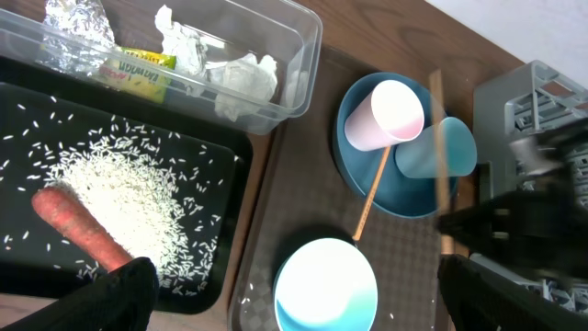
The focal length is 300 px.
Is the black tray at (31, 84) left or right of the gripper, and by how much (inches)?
Left by 10in

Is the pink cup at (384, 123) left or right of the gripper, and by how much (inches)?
Right by 4in

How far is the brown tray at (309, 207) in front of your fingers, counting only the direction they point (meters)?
About 0.25m

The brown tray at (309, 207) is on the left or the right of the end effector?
Right

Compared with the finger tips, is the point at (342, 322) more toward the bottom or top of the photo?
Bottom

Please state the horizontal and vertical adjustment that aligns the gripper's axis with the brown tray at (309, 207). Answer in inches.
Right by 1in, down by 6in

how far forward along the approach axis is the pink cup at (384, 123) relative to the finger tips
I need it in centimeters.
About 27cm

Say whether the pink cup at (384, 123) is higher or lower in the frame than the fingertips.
Higher

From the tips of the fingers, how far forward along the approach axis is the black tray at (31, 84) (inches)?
About 9in

